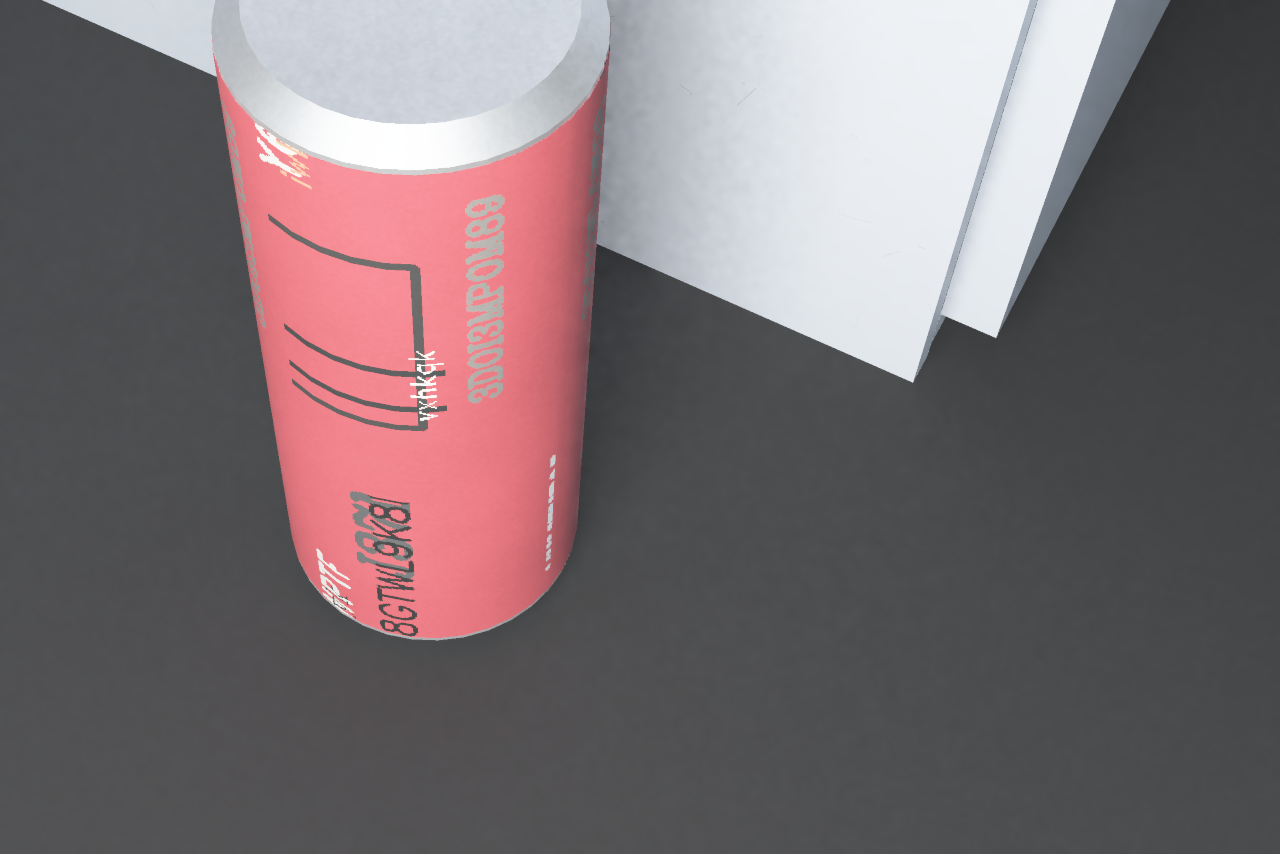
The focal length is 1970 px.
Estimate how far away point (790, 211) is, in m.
0.375
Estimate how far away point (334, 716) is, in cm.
34.7
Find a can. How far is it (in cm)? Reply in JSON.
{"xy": [422, 287], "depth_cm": 26.8}
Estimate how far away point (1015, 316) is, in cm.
40.7
